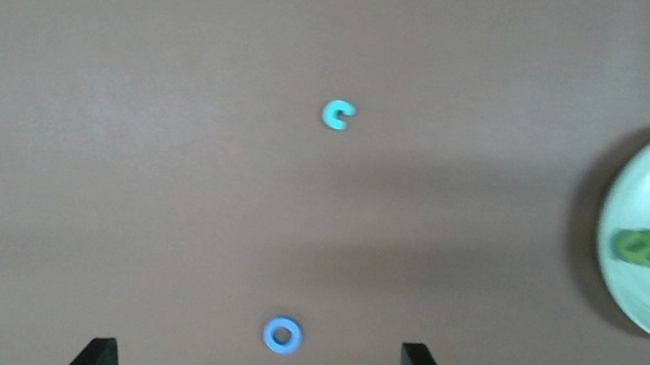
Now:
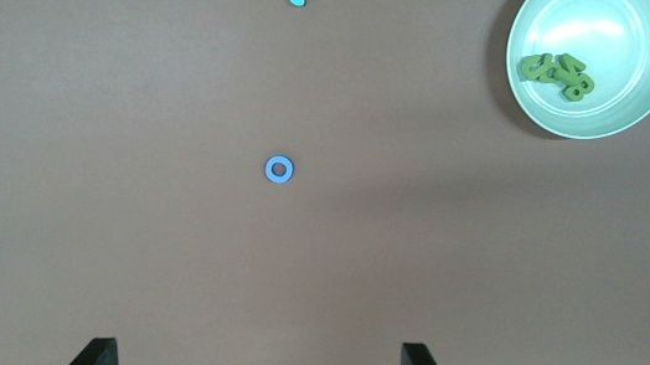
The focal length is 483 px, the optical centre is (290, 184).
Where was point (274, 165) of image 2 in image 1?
[277, 330]
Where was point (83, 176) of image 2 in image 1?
[19, 310]
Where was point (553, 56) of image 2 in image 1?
out of view
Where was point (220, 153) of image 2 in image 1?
[207, 303]
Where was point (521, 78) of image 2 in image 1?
[613, 255]
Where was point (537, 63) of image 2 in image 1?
[637, 241]
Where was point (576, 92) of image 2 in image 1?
out of view
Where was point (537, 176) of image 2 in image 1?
out of view
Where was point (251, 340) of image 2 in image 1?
out of view
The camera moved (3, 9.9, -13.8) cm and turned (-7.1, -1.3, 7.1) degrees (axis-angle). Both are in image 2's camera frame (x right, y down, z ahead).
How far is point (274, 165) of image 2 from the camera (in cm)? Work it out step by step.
Same point in image 1: (277, 330)
Lens distortion: small
Without the rotation = (277, 330) rotated by (7.1, 1.3, -7.1) degrees = (302, 267)
Disparity in y = 267 − 165 = 102 px
Pixels from centre = 267 − 184 = 83 px
Depth = (focal length × move down − pixels from centre × move ahead) / disparity = (483 × 9.9 − 83 × (-13.8)) / 102 = (4781.7 − (-1145.4)) / 102 = 5927.1 / 102 = 58.1 cm
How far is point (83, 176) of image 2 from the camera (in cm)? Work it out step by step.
Same point in image 1: (19, 310)
Lens distortion: small
Without the rotation = (19, 310) rotated by (7.1, 1.3, -7.1) degrees = (54, 277)
Disparity in y = 277 − 176 = 101 px
Pixels from centre = 277 − 184 = 93 px
Depth = (focal length × move down − pixels from centre × move ahead) / disparity = (483 × 9.9 − 93 × (-13.8)) / 101 = (4781.7 − (-1283.4)) / 101 = 6065.1 / 101 = 60.1 cm
